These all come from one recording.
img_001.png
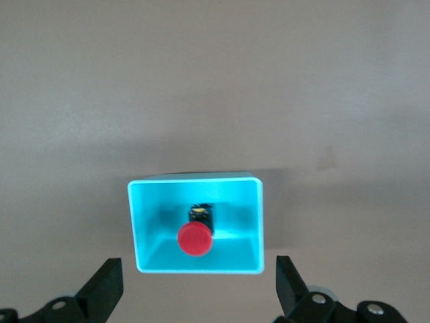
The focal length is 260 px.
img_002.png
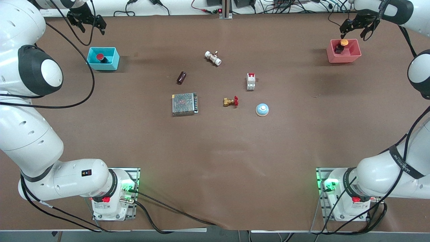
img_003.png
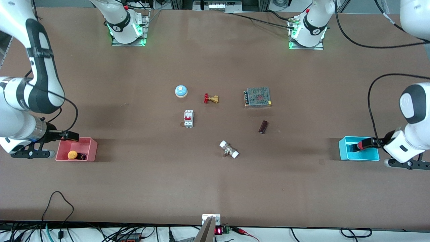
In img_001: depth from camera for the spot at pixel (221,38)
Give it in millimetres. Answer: 315
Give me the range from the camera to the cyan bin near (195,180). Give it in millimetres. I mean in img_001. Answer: 275
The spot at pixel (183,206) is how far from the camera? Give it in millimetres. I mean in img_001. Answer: 354
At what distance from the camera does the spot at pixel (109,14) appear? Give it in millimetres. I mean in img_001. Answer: 323
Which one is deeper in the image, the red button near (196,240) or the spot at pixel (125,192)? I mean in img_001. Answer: spot at pixel (125,192)
